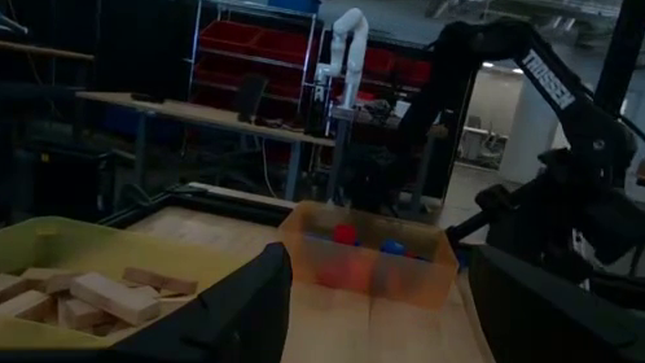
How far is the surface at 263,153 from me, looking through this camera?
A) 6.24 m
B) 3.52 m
B
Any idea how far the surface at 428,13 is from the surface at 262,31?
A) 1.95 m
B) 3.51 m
A
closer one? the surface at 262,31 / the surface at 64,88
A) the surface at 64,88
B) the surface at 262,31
A
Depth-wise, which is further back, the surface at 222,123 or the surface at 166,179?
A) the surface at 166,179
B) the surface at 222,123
A
